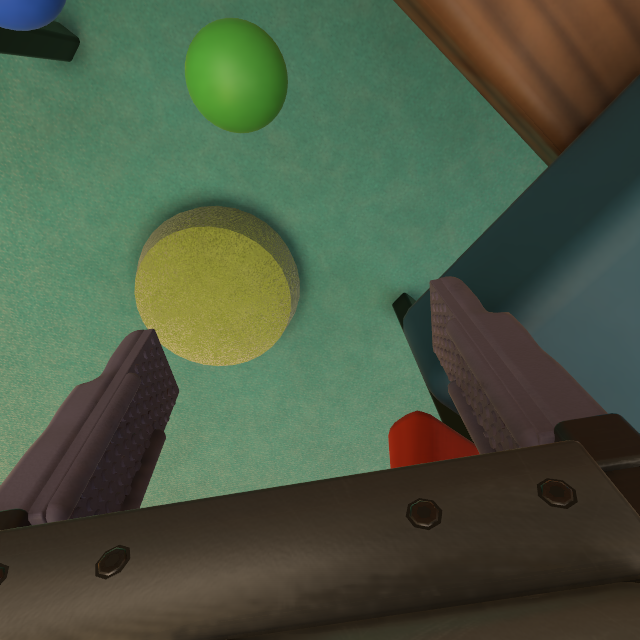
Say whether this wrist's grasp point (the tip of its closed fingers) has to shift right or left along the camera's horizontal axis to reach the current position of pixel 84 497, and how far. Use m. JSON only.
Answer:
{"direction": "left", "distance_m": 0.044}

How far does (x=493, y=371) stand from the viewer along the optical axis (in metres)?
0.10

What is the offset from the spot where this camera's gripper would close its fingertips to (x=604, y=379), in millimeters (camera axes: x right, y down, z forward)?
(120, 17, 15)

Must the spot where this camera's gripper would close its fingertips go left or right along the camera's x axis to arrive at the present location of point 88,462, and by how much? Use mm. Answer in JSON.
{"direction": "left", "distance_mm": 44}

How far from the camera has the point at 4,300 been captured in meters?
1.05

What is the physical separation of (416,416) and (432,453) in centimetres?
1.7

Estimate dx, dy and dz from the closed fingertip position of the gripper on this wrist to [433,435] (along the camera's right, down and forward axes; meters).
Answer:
(0.050, 0.036, 0.005)

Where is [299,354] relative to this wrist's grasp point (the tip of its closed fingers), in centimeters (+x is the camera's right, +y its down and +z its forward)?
(-4.8, 8.7, 100.7)

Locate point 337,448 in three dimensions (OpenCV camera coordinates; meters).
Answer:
(0.054, 0.398, 1.329)

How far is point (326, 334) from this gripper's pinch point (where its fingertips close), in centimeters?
98.2

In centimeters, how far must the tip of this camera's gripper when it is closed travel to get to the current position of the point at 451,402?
6.9

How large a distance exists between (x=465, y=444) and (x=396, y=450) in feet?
0.10

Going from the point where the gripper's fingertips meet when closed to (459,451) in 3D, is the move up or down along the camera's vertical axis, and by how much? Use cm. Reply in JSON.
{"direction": "down", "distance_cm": 4.3}

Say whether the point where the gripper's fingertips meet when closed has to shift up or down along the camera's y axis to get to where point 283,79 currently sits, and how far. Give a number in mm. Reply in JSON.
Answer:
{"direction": "up", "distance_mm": 93}

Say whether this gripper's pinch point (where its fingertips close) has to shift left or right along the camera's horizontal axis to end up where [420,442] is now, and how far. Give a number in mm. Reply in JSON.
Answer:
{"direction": "right", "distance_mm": 44}

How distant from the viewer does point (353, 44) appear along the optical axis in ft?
2.73

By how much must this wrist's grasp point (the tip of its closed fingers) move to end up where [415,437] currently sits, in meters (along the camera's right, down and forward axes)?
(0.043, 0.037, 0.004)

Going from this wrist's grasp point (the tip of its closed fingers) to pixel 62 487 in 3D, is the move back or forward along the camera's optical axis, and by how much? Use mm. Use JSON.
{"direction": "back", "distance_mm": 65}

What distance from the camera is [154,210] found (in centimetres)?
96.4
